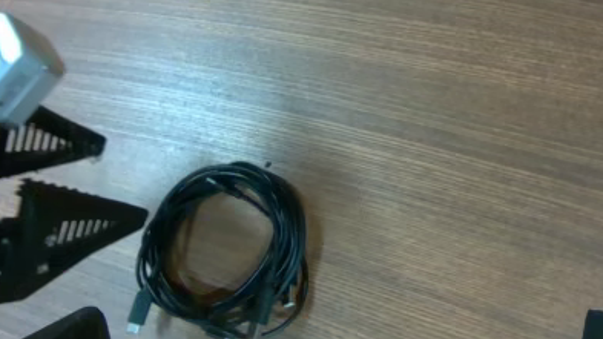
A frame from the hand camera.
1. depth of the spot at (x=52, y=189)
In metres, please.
0.267 metres, roughly.
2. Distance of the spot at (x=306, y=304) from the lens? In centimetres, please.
Approximately 35.9 centimetres.
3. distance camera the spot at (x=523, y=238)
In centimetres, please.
Roughly 31.6 centimetres from the viewpoint.
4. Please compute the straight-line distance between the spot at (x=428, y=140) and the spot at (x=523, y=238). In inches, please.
I'd say 3.7 inches.
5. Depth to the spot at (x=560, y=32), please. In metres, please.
The camera is 0.332 metres from the spot at (x=560, y=32).
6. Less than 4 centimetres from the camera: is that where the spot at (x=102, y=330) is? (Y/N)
N
